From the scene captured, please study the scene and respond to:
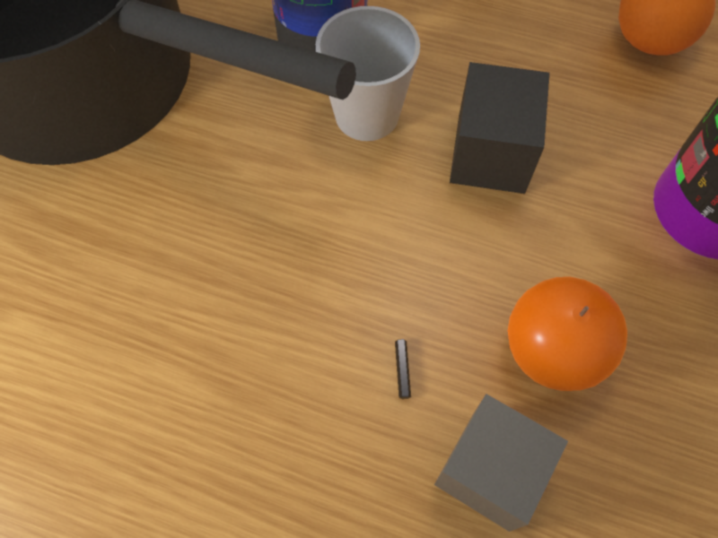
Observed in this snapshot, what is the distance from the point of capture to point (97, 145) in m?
0.515

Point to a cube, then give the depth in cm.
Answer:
[502, 464], 37.7 cm

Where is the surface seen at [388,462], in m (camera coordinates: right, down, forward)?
(0.018, 0.122, 0.429)

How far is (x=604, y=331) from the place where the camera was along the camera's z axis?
398mm

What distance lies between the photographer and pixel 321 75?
381 millimetres

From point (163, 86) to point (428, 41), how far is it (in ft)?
0.727

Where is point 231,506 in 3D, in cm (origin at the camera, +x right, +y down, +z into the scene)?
(-7.9, 14.6, 41.8)

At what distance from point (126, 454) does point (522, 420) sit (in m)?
0.246

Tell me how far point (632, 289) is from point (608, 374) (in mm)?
94

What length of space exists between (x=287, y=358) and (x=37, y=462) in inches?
6.67

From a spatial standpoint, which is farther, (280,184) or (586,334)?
(280,184)

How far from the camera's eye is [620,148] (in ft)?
1.734

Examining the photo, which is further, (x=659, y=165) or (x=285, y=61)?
(x=659, y=165)

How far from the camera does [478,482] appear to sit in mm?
373

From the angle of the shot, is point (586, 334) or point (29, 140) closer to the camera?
point (586, 334)

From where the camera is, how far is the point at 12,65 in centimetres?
42.4

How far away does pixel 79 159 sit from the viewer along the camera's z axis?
522 mm

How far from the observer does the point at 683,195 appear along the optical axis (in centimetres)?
46.5
